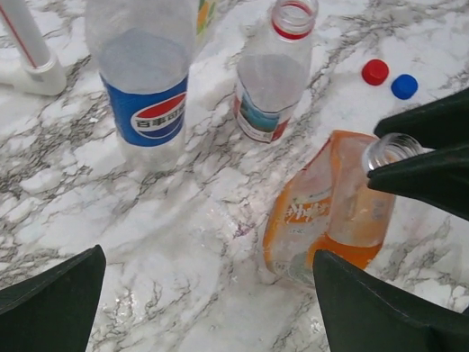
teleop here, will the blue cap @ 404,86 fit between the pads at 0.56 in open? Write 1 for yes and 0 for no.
0
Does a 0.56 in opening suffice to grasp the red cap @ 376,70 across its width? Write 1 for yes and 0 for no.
0
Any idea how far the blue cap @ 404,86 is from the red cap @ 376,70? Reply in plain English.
1.6 in or so.
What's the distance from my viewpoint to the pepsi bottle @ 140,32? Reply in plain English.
Depth: 7.6 in.
